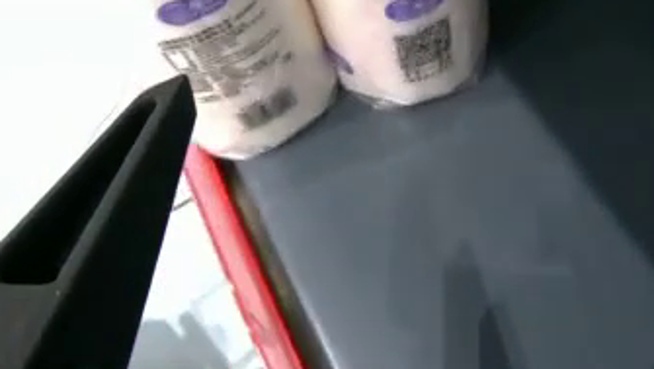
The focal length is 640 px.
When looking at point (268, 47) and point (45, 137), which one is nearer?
point (268, 47)

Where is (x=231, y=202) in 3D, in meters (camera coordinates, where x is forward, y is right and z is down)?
(0.314, -0.045, 0.008)

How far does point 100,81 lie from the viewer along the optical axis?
60.08 inches

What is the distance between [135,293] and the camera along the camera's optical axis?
0.102 metres

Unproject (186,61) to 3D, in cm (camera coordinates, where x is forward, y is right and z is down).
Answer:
(23.9, -5.2, -4.6)

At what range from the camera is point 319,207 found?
0.973 ft

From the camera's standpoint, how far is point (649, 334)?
0.820ft

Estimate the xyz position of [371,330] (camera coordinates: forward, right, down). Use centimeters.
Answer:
(26.9, 1.9, 6.0)

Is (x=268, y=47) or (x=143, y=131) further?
(x=268, y=47)

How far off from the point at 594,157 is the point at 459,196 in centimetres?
6.6

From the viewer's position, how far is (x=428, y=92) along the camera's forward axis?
0.981 ft

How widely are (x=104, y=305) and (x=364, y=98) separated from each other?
232 millimetres

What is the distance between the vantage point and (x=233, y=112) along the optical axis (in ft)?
0.899

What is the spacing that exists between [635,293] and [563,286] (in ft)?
0.095

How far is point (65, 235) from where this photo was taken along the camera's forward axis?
0.098 m

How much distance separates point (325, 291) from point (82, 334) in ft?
0.645

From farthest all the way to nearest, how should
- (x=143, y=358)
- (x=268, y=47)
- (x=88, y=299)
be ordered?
1. (x=143, y=358)
2. (x=268, y=47)
3. (x=88, y=299)

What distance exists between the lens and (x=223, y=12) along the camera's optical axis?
0.728 feet

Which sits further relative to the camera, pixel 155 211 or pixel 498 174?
pixel 498 174

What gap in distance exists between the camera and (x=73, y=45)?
1.573 meters

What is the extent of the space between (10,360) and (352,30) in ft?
0.686

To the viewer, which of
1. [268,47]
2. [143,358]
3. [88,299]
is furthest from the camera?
[143,358]

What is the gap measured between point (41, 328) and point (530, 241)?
0.755ft
